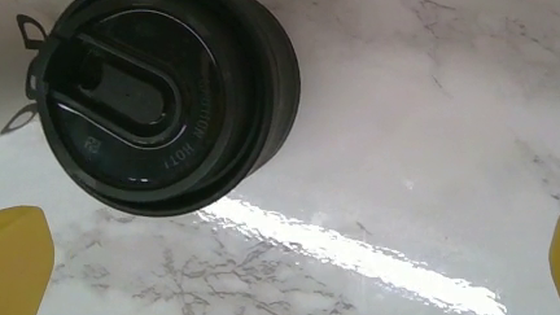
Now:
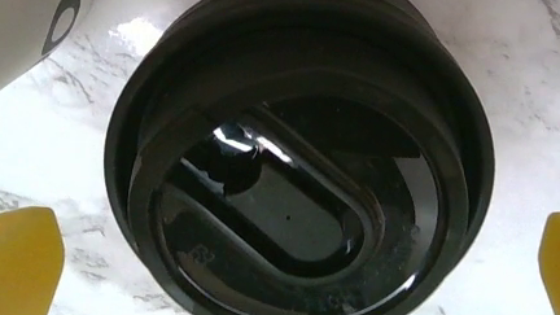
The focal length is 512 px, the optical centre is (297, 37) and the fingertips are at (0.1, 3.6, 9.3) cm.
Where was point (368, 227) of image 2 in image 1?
[175, 86]
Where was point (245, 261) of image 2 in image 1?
[116, 137]
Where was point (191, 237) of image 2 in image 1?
[82, 132]
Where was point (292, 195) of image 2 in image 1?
[126, 80]
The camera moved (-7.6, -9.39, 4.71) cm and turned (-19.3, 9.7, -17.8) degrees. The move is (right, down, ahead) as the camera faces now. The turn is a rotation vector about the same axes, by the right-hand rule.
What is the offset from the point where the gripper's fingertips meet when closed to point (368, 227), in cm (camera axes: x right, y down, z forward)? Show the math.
Same point in image 1: (175, 86)
Lens distortion: small
Corrected for the turn = (175, 86) rotated by (19.3, -9.7, 17.8) degrees = (90, -148)
Parallax in y = -148 − 227 = -375 px
Pixels from centre = -148 − 37 = -185 px
Depth = (focal length × move down − pixels from centre × move ahead) ÷ parallax = (512 × (-9.39) − (-185) × 4.71) ÷ (-375) = (-4807.68 − (-871.35)) ÷ (-375) = -3936.33 ÷ (-375) = 10.5 cm
Right of the camera = (x − centre x) × depth ÷ focal length = (368 − 297) × 10.5 ÷ 512 = 1.5 cm
Down from the camera = (y − centre y) × depth ÷ focal length = (227 − 37) × 10.5 ÷ 512 = 3.9 cm
Offset = (right, down, depth) − fingertips = (1.5, 3.9, 10.5) − (0.1, 3.6, 9.3) = (1.4, 0.3, 1.2) cm
Would closing now pinch that exact spot? maybe
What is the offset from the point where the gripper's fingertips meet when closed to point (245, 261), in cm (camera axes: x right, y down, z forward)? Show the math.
Same point in image 1: (116, 137)
Lens distortion: small
Corrected for the turn = (116, 137) rotated by (19.3, -9.7, 17.8) degrees = (13, -114)
Parallax in y = -114 − 261 = -375 px
Pixels from centre = -114 − 37 = -151 px
Depth = (focal length × move down − pixels from centre × move ahead) ÷ parallax = (512 × (-9.39) − (-151) × 4.71) ÷ (-375) = (-4807.68 − (-711.21)) ÷ (-375) = -4096.47 ÷ (-375) = 10.9 cm
Right of the camera = (x − centre x) × depth ÷ focal length = (245 − 297) × 10.9 ÷ 512 = -1.1 cm
Down from the camera = (y − centre y) × depth ÷ focal length = (261 − 37) × 10.9 ÷ 512 = 4.8 cm
Offset = (right, down, depth) − fingertips = (-1.1, 4.8, 10.9) − (0.1, 3.6, 9.3) = (-1.2, 1.2, 1.6) cm
Would closing now pinch that exact spot? maybe
